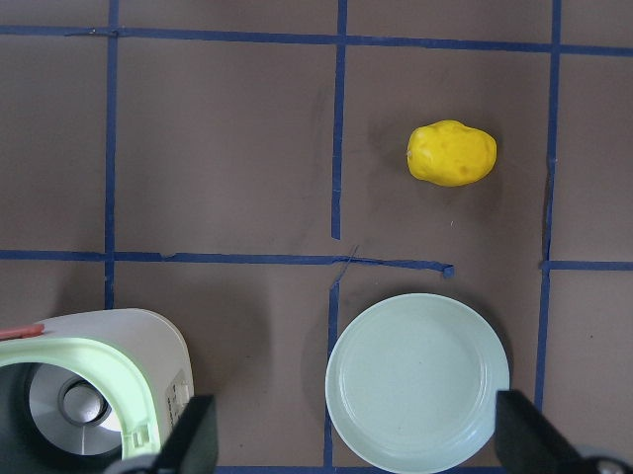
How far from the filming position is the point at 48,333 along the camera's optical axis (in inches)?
14.37

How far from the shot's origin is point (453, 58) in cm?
50.2

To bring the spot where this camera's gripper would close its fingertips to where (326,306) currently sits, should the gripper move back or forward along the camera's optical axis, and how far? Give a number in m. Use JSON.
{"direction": "forward", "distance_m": 0.352}

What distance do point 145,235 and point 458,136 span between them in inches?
13.57

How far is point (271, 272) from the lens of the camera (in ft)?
1.666

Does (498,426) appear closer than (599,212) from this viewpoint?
Yes

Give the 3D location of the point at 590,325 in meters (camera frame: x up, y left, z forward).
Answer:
(-0.101, -0.310, 0.523)

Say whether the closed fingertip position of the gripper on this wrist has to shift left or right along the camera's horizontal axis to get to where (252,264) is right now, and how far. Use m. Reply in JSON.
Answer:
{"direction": "left", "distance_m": 0.084}

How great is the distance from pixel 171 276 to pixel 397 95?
31.6 cm

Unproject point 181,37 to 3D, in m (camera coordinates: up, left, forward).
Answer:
(0.214, 0.146, 0.491)

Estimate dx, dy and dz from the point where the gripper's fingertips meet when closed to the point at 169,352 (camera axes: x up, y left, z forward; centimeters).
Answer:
(-5.0, 15.1, 27.0)

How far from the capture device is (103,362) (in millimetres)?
335

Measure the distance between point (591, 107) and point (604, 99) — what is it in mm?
17

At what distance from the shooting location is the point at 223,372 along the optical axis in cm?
51.1

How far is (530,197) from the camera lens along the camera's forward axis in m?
0.513

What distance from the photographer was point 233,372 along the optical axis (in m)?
0.512

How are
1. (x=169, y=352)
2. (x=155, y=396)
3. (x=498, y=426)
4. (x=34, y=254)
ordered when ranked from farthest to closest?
(x=34, y=254), (x=169, y=352), (x=155, y=396), (x=498, y=426)

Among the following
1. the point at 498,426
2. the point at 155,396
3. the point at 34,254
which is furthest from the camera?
the point at 34,254

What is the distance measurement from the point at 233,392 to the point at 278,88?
0.339 m

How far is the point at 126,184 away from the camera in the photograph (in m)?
0.497

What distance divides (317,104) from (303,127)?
0.099 ft

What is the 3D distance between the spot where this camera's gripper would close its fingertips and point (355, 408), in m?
0.370

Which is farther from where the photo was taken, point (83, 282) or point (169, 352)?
point (83, 282)

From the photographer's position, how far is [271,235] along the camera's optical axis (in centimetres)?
50.6

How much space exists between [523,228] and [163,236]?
15.70 inches

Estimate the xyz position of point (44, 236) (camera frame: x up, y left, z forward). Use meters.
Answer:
(0.001, 0.298, 0.497)

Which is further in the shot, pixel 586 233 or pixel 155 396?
pixel 586 233
